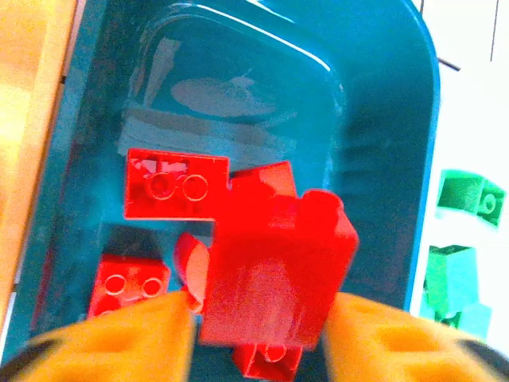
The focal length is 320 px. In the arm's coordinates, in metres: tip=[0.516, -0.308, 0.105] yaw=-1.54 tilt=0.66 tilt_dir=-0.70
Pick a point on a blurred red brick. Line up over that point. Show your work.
Blurred red brick: at (278, 271)
Spot straight below the gripper: (257, 307)
Error right in the picture ~ -0.003 m
Error up in the picture ~ 0.015 m
Picture right, in the arm's axes = (cos(yaw), sin(yaw)) = (cos(-1.54), sin(-1.54)) = (0.031, -1.000)
Picture up, in the arm's axes = (-sin(yaw), cos(yaw)) = (1.000, 0.031)
Move = error right * picture right + error up * picture up = -0.003 * (0.031, -1.000) + 0.015 * (1.000, 0.031) = (0.015, 0.003) m
New position = tip + move = (0.516, -0.308) + (0.015, 0.003) = (0.531, -0.305) m
Distance to move = sqrt(0.015**2 + 0.003**2) = 0.015 m
Lined up already (within 0.02 m)? 0.015 < 0.02, so yes
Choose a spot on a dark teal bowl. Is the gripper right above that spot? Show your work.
Dark teal bowl: at (382, 159)
Spot straight below the gripper: (257, 307)
Error right in the picture ~ 0.107 m
Error up in the picture ~ 0.055 m
Picture right, in the arm's axes = (cos(yaw), sin(yaw)) = (cos(-1.54), sin(-1.54)) = (0.031, -1.000)
Picture up, in the arm's axes = (-sin(yaw), cos(yaw)) = (1.000, 0.031)
Move = error right * picture right + error up * picture up = 0.107 * (0.031, -1.000) + 0.055 * (1.000, 0.031) = (0.058, -0.105) m
New position = tip + move = (0.516, -0.308) + (0.058, -0.105) = (0.574, -0.413) m
Distance to move = sqrt(0.058**2 + (-0.105)**2) = 0.120 m
Lined up (within 0.02 m)? 0.120 >= 0.02, so no
